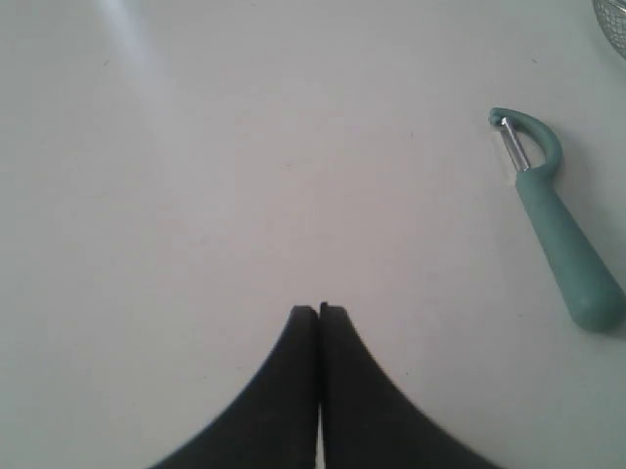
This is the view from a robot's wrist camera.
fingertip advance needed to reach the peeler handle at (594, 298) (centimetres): 8.8
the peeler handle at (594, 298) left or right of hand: right
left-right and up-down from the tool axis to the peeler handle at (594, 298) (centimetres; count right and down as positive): [12.4, 3.9]
